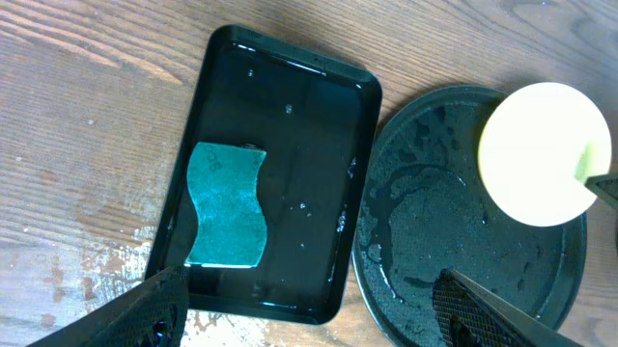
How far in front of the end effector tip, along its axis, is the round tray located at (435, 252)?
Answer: 23.8 centimeters more.
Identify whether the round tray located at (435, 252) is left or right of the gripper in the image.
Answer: Right, that's it.
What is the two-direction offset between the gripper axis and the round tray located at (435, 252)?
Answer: Go 15.5 centimeters to the right and 18.7 centimeters down.
